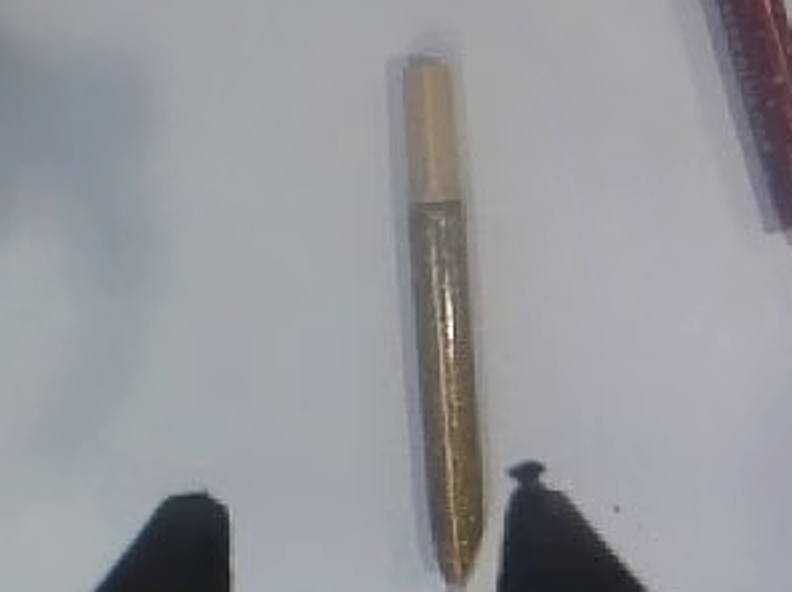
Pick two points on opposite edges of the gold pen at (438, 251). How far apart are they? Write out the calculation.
True size ≈ 12.9 cm
Edges: (425, 56), (461, 586)
Apparent size = √((461 − 425)² + (586 − 56)²) = 531 px
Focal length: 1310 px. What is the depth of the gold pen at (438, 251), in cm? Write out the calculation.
Distance from the camera = focal length × true size / apparent size = 1310 × 12.9 / 531 = 31.8 cm
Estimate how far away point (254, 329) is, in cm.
32.5
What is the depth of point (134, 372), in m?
0.33
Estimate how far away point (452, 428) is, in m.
0.32
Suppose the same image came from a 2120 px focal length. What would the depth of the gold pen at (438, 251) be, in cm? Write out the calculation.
Distance from the camera = focal length × true size / apparent size = 2120 × 12.9 / 531 = 51.5 cm
